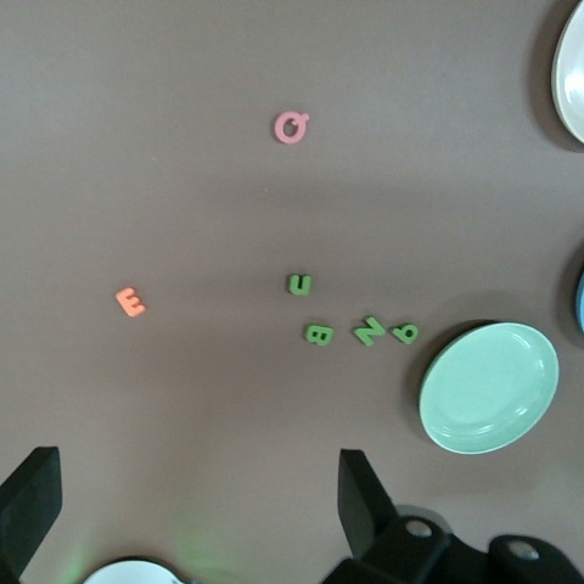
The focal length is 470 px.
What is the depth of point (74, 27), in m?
0.452
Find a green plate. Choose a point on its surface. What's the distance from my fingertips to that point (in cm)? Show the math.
Where the fingertips would meet: pixel (199, 475), depth ≈ 16.4 cm
Green plate: pixel (490, 383), depth ≈ 64.9 cm
Forward = object depth - fingertip depth = 64.9 - 16.4 = 48.5 cm
Right of the fingertips ≈ 37.4 cm
Down from the fingertips ≈ 5.8 cm
Total distance = √(forward² + right² + down²) = √(48.5² + 37.4² + 5.8²) = 61.5 cm
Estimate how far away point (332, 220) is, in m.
0.550
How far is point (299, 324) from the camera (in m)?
0.587
